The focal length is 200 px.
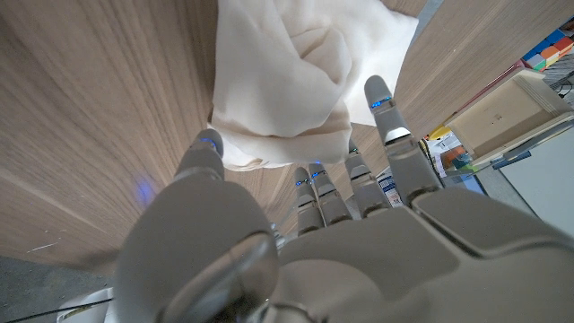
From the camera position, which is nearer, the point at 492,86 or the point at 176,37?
the point at 176,37

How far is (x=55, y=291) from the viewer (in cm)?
64.4

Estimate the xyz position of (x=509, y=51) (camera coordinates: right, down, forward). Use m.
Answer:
(0.313, -0.155, 0.280)

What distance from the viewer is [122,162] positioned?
20.1cm

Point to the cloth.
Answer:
(287, 73)

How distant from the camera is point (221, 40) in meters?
0.128

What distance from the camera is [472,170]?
3.308 ft

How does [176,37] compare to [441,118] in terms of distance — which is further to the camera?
[441,118]

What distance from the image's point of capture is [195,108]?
0.584 ft

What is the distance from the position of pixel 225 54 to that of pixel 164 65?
4.6 centimetres

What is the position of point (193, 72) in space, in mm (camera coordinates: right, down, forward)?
(-72, -69, 150)

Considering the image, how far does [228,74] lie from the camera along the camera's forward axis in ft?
0.454

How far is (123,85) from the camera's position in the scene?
141mm

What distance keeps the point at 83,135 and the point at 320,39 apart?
0.201 m

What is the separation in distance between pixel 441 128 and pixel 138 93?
2.203 ft

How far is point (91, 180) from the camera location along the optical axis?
20.8 centimetres

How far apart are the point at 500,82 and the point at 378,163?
0.257 m

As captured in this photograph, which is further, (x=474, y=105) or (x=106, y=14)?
(x=474, y=105)
